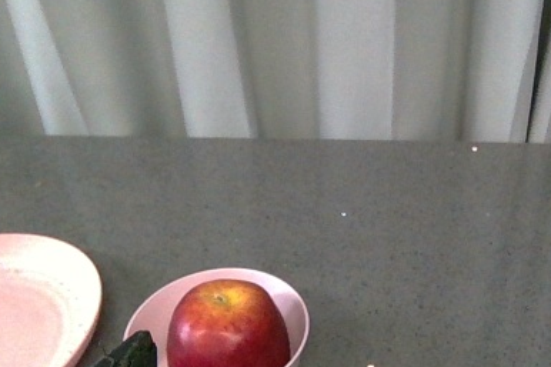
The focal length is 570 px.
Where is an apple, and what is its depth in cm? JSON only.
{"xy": [227, 342], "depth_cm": 34.0}
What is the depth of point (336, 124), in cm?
72.6
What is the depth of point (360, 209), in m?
0.597
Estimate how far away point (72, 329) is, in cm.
43.6
